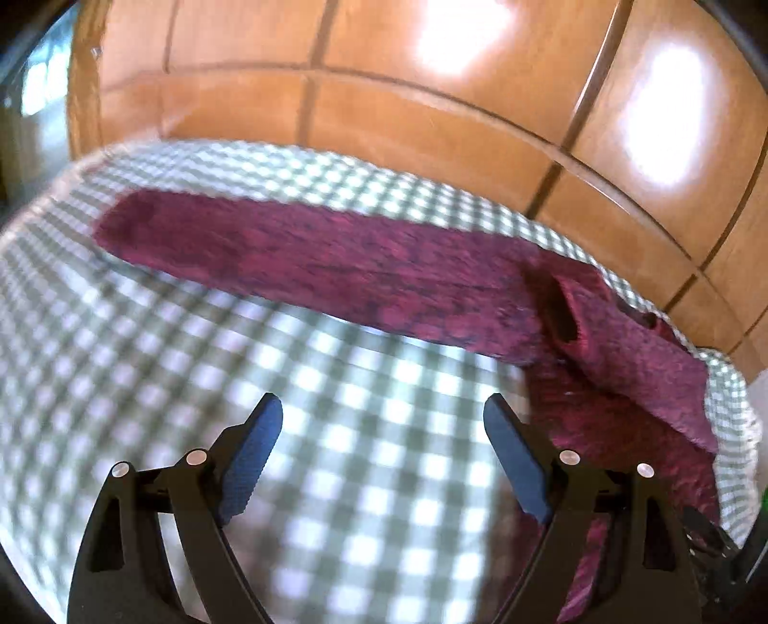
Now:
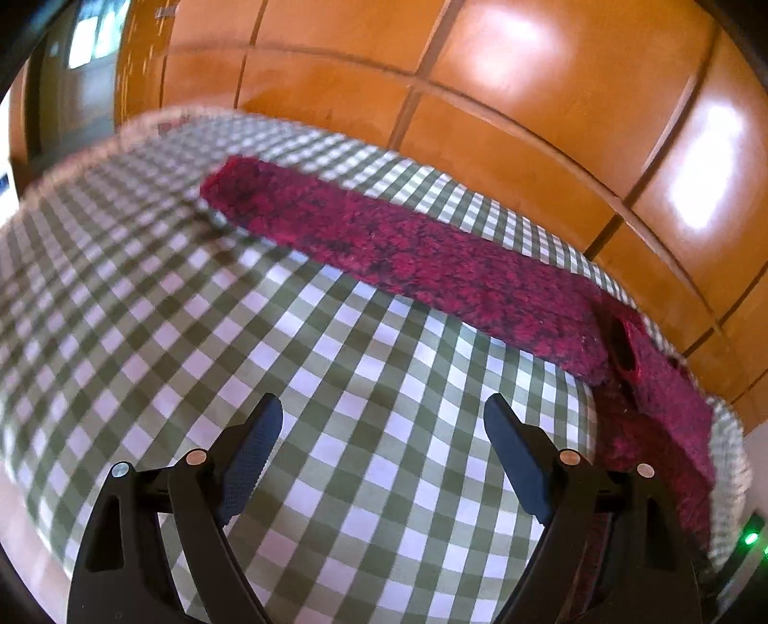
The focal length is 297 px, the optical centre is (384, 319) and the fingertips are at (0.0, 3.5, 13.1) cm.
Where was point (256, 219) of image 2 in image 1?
[136, 251]
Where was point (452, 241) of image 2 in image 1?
[329, 227]
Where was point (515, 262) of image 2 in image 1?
[410, 235]
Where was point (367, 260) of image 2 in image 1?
[236, 270]
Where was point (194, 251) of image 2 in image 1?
[86, 289]
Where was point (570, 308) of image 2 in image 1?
[487, 276]
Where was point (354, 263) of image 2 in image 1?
[225, 277]
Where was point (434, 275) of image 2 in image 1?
[299, 271]
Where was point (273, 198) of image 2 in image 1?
[151, 228]
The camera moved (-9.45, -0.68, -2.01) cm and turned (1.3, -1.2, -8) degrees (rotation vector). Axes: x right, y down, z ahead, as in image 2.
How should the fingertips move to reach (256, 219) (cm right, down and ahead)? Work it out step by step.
Match in image 1: (136, 251)
Lens distortion: too large to triangulate
Depth ≈ 21.0 cm
Right of the camera ≈ -10.2 cm
Down from the camera ≈ -7.9 cm
From the fingertips = (right, down, depth) − fingertips = (-10.2, -7.9, 21.0) − (0.0, 3.5, 13.1) = (-10.2, -11.4, 7.9) cm
Between the fingers? no
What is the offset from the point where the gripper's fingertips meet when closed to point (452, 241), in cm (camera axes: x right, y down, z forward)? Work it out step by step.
Match in image 1: (329, 227)
Lens distortion: small
Corrected for the turn = (329, 227) rotated by (-1.3, 1.2, 8) degrees = (348, 228)
Shift in x = 348 − 452 = -104 px
Pixels from centre = 348 − 384 = -36 px
Depth = (focal length × move right − pixels from centre × move ahead) / shift = (297 × (-9.45) − (-36) × (-2.01)) / (-104) = (-2806.65 − 72.36) / (-104) = -2879.01 / (-104) = 27.7 cm
Right of the camera ≈ 6.6 cm
Down from the camera ≈ -7.6 cm
From the fingertips = (right, down, depth) − fingertips = (6.6, -7.6, 27.7) − (0.0, 3.5, 13.1) = (6.6, -11.1, 14.6) cm
Between the fingers? no
